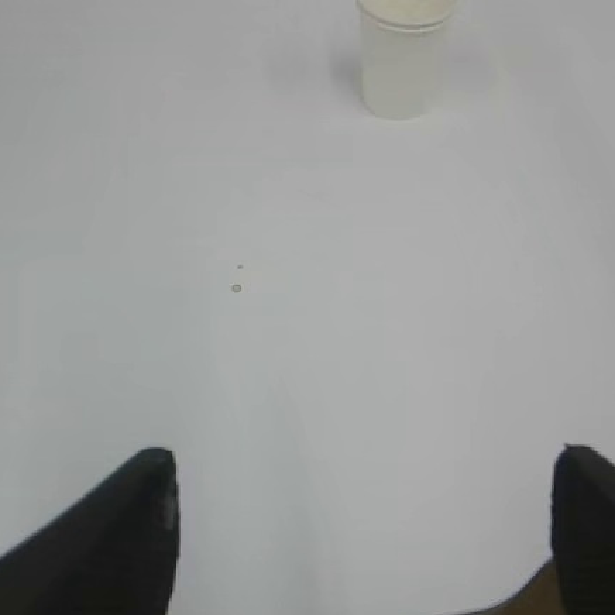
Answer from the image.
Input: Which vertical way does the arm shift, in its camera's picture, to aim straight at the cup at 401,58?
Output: up
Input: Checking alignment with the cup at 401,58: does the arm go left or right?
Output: right
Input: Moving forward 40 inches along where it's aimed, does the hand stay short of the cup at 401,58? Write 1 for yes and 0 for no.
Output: 0
